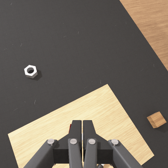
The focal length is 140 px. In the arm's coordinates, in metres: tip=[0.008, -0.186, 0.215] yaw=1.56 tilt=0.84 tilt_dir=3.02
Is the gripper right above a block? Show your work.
Block: at (156, 120)
Where the gripper would land if lowered vertically: (68, 138)
Error right in the image ≈ 0.231 m
Error up in the image ≈ 0.045 m
Image right, in the arm's axes = (cos(yaw), sin(yaw)) = (cos(1.56), sin(1.56)) = (0.011, 1.000)
Image up, in the arm's axes = (-sin(yaw), cos(yaw)) = (-1.000, 0.011)
Move = error right × image right + error up × image up = 0.231 × (0.011, 1.000) + 0.045 × (-1.000, 0.011) = (-0.042, 0.231) m
Target = tip + move = (0.008, -0.186) + (-0.042, 0.231) = (-0.034, 0.045) m
Length of the move = √((-0.042)² + 0.231²) = 0.235 m
Lined up (within 0.02 m)? 0.235 ≥ 0.02, so no
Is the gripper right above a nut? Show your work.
Nut: at (29, 68)
Where the gripper would land if lowered vertically: (68, 138)
Error right in the image ≈ -0.121 m
Error up in the image ≈ 0.185 m
Image right, in the arm's axes = (cos(yaw), sin(yaw)) = (cos(1.56), sin(1.56)) = (0.011, 1.000)
Image up, in the arm's axes = (-sin(yaw), cos(yaw)) = (-1.000, 0.011)
Move = error right × image right + error up × image up = -0.121 × (0.011, 1.000) + 0.185 × (-1.000, 0.011) = (-0.186, -0.119) m
Target = tip + move = (0.008, -0.186) + (-0.186, -0.119) = (-0.178, -0.305) m
Length of the move = √((-0.186)² + (-0.119)²) = 0.221 m
Lined up (within 0.02 m)? 0.221 ≥ 0.02, so no
